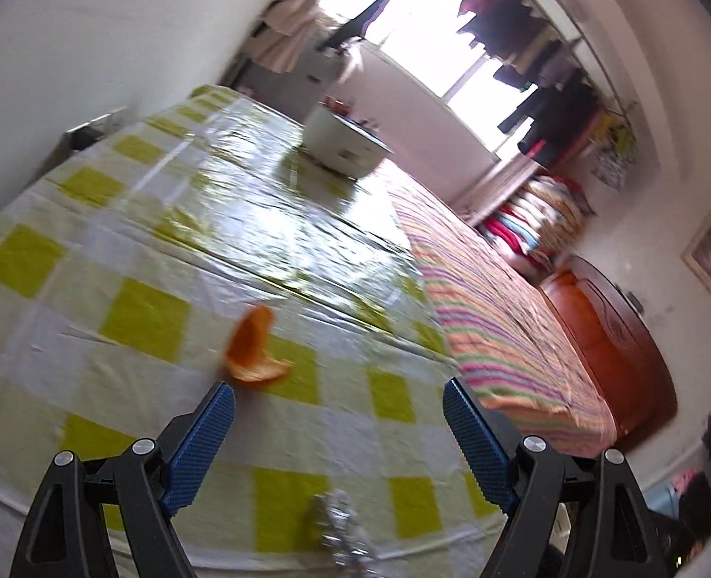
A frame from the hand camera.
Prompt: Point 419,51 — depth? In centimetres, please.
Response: 209.6

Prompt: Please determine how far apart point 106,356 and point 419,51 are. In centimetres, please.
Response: 298.2

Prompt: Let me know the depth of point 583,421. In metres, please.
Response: 0.871

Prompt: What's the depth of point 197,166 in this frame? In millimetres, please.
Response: 348

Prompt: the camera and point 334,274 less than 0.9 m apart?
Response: yes

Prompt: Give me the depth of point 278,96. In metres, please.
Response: 1.763

